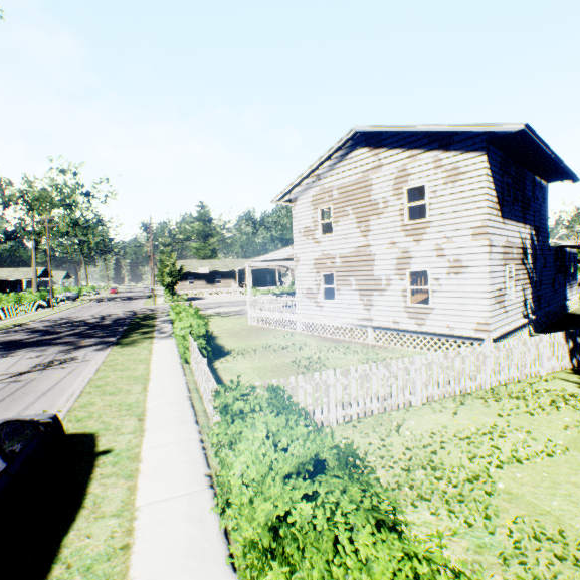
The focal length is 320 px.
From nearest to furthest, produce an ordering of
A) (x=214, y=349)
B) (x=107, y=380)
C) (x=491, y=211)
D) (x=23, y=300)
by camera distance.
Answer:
1. (x=107, y=380)
2. (x=491, y=211)
3. (x=214, y=349)
4. (x=23, y=300)

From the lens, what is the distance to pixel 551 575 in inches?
146

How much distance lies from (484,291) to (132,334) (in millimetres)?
19102

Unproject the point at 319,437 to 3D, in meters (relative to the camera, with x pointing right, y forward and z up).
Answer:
(0.33, 3.66, -1.65)

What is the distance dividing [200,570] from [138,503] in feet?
5.69

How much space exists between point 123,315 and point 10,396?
2317 cm

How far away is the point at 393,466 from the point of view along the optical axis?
5.77 m

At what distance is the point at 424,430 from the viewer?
7.11 m

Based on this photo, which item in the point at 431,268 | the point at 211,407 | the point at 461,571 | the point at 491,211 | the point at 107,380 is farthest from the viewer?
the point at 431,268

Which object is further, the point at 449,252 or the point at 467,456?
the point at 449,252

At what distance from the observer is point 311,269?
59.5ft

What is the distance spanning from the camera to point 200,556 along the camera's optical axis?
4040mm

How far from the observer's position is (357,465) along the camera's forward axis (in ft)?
10.6

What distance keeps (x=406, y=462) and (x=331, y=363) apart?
654cm

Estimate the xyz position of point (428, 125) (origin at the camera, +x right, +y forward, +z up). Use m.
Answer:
(5.29, 12.17, 6.30)

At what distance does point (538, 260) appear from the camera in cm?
1671

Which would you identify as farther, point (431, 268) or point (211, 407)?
point (431, 268)

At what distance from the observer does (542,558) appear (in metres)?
3.99

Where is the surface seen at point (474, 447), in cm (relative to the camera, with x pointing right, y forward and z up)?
(359, 638, -305)

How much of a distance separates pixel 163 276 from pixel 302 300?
3074 centimetres

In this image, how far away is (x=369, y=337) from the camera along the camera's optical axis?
613 inches

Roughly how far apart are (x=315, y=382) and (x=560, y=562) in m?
4.36

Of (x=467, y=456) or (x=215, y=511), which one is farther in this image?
(x=467, y=456)
